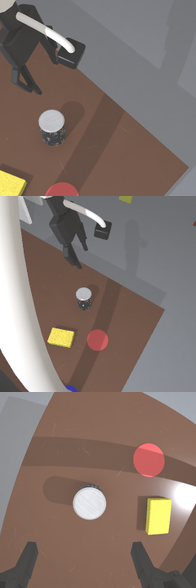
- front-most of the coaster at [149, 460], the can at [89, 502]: The can
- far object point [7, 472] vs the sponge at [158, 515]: Point [7, 472]
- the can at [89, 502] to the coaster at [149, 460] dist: 22 cm
